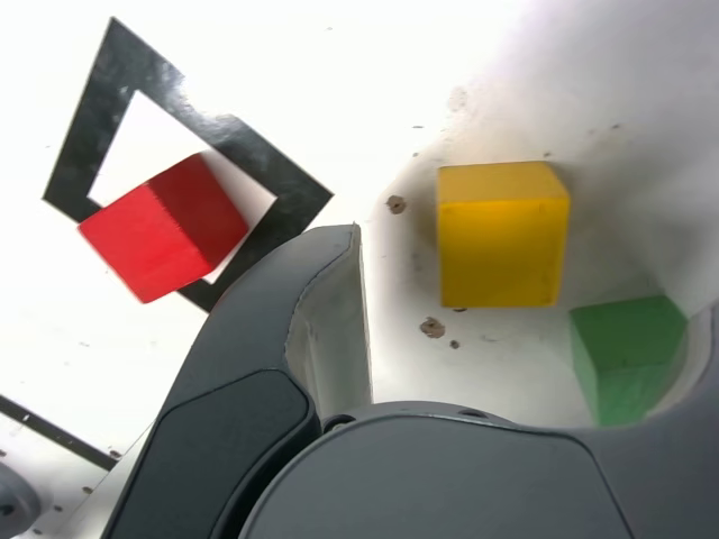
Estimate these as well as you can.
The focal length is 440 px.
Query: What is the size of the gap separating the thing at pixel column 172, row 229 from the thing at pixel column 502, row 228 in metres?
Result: 0.083m
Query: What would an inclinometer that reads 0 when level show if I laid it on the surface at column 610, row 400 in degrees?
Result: 9°
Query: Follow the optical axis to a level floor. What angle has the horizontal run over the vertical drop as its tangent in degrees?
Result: 31°
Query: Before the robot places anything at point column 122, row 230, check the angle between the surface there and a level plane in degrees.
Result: 1°
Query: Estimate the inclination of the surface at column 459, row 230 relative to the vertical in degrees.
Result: 87°
